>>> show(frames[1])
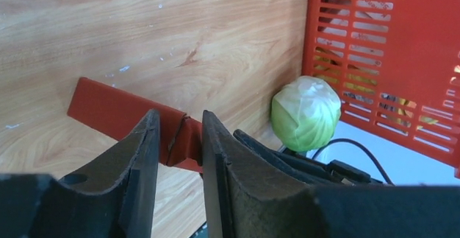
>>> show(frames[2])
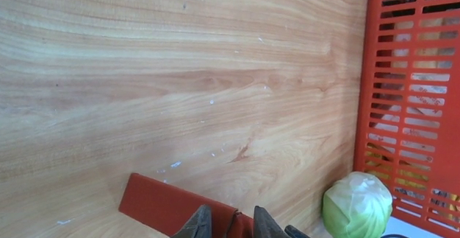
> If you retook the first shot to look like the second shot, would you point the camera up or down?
up
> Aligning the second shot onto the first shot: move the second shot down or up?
up
